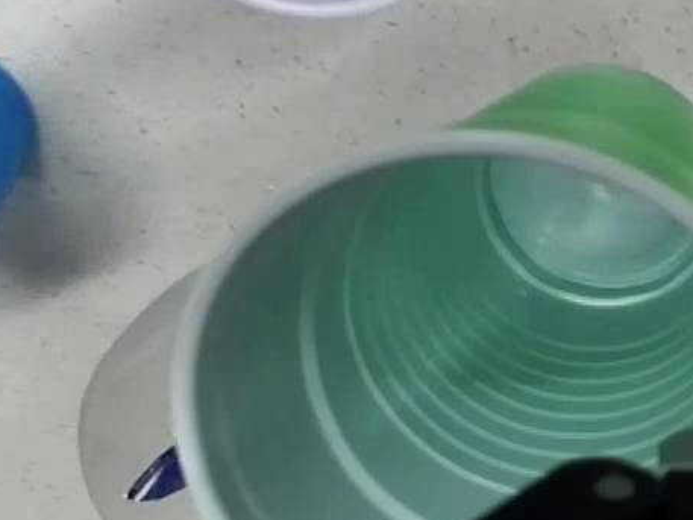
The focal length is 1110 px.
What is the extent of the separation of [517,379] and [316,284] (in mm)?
61

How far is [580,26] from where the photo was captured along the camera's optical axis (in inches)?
15.42

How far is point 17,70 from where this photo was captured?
45.4 cm

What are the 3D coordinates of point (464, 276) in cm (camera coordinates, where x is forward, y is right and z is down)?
(24.4, 2.6, 0.4)

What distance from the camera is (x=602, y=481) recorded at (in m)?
0.117

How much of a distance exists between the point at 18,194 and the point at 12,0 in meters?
0.085

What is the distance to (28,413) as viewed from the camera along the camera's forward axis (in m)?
0.562

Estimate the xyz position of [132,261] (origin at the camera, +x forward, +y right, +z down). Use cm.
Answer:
(49.5, -8.6, 0.1)

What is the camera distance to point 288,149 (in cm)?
44.7

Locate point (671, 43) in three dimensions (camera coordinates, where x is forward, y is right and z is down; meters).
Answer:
(0.387, 0.115, -0.078)

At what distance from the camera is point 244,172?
458mm

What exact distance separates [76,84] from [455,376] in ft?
0.886

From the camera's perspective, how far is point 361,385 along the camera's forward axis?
20.6 cm

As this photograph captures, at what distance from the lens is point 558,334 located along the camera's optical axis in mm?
250

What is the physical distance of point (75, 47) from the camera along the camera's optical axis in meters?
0.443
